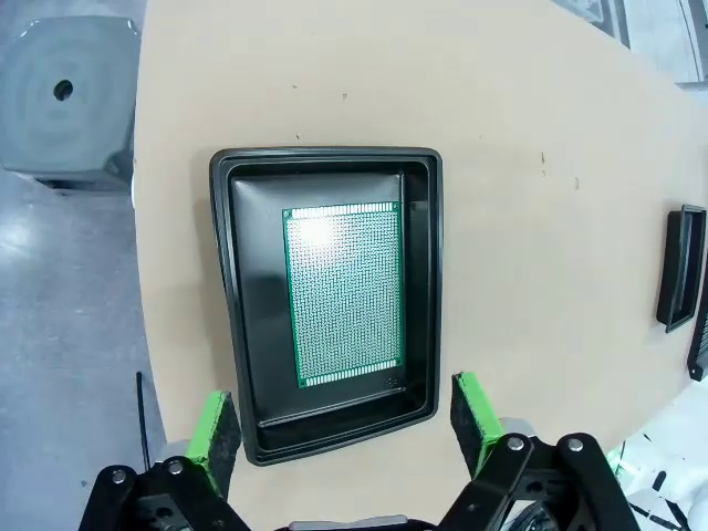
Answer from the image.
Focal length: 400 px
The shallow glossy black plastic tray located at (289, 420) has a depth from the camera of 26 centimeters.
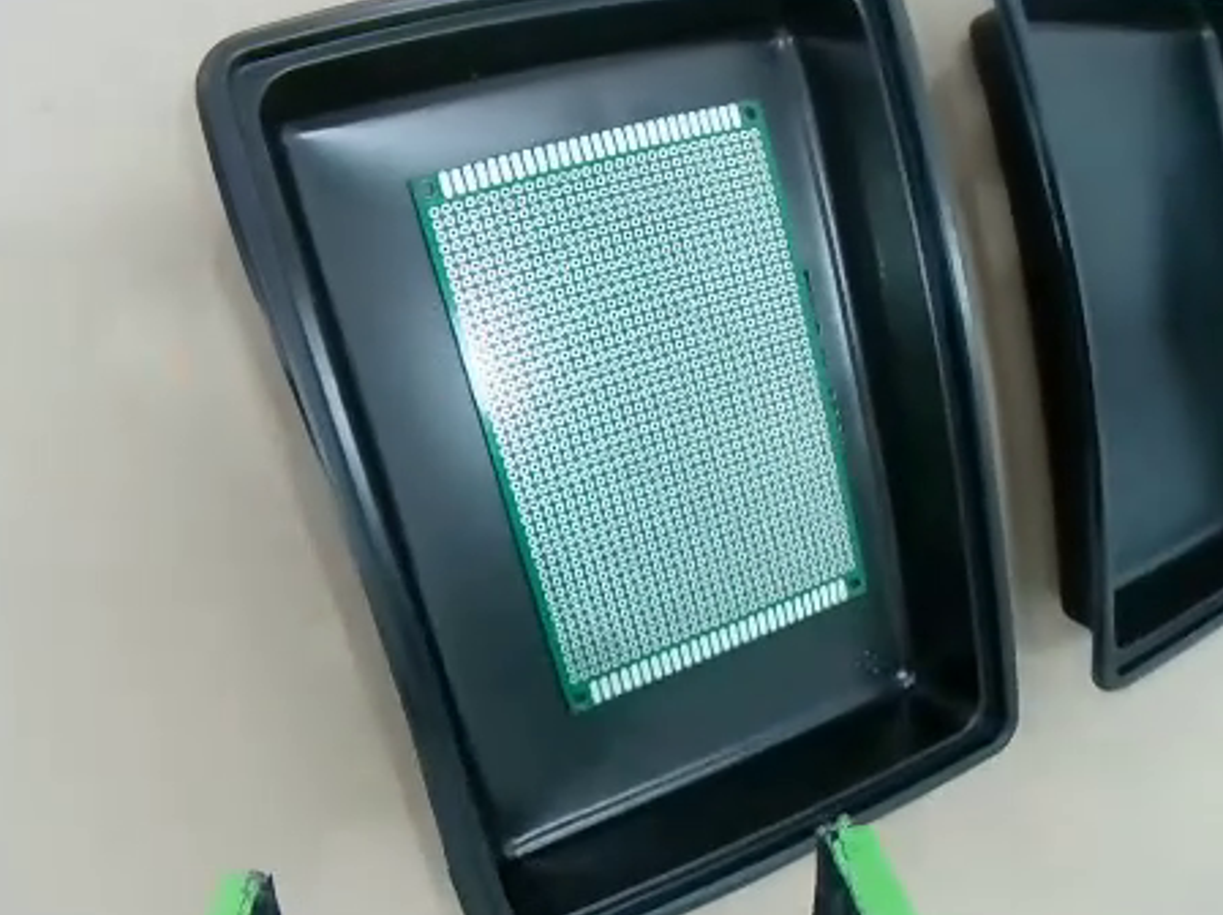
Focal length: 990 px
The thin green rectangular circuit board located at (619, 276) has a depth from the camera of 20 centimeters.
